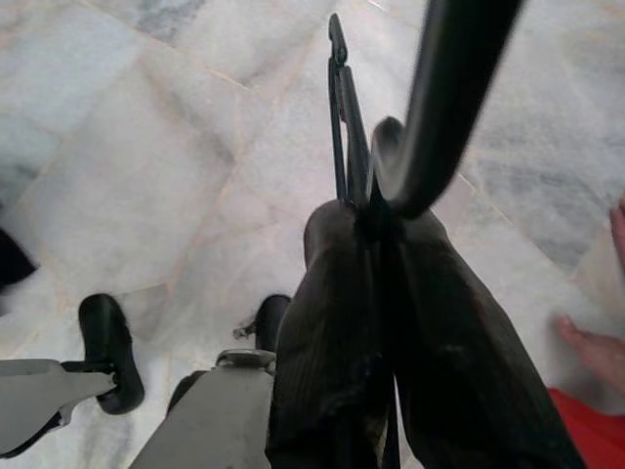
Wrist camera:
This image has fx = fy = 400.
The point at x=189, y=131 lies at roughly 65.5 cm from the camera.
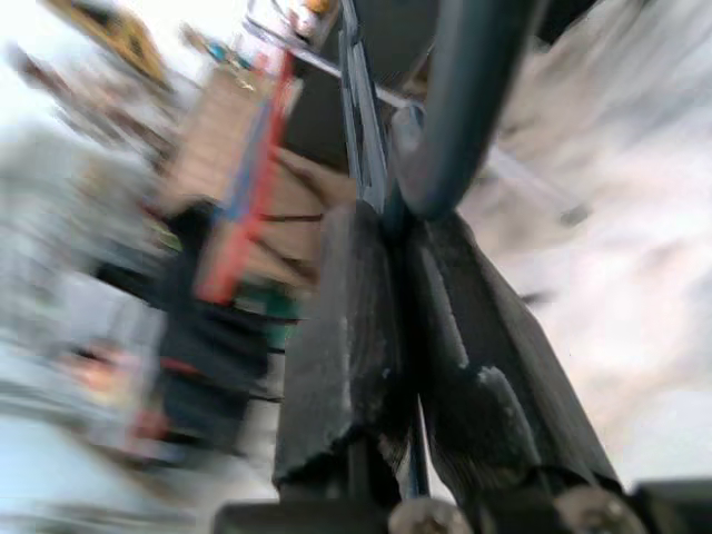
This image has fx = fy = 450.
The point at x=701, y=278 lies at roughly 79.6 cm from the camera.
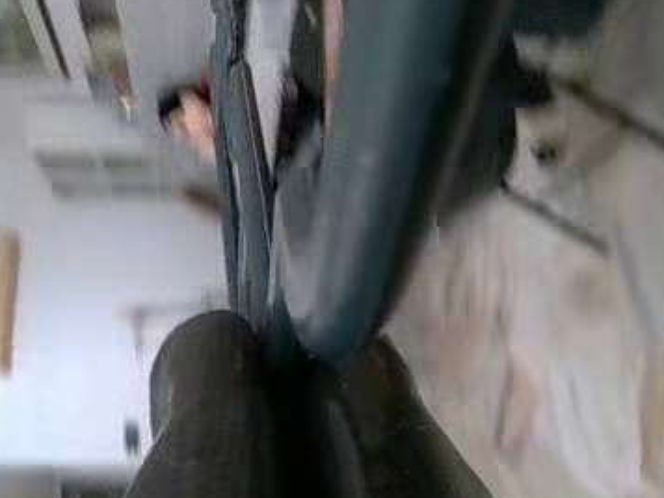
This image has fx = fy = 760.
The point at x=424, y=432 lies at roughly 6.8 cm from the camera.
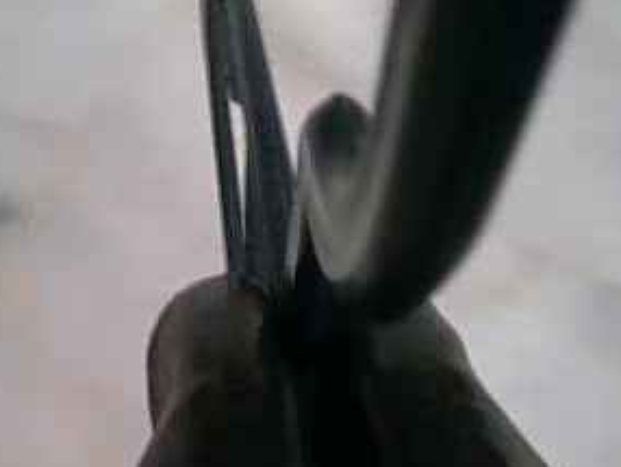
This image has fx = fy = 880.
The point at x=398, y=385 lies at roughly 6.9 cm from the camera.
